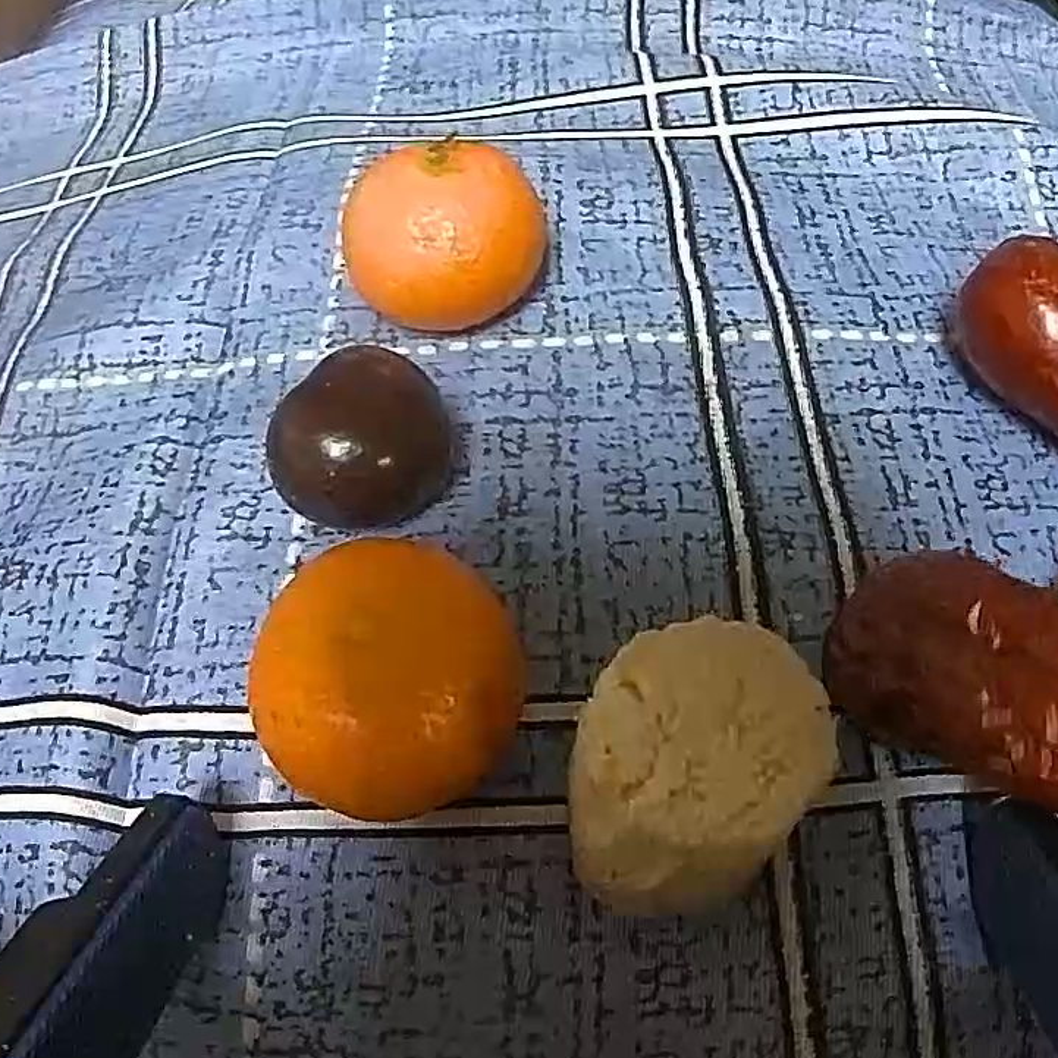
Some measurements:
To fix the centring error on the red date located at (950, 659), should the camera be rotated right or left?
[A] left [B] right
Answer: [B]
Sweeping your eyes across this photo in one direction, from which side, left or right, should you start so that the dark round fruit located at (363, 440) is seen before the red date?
[A] right [B] left
Answer: [B]
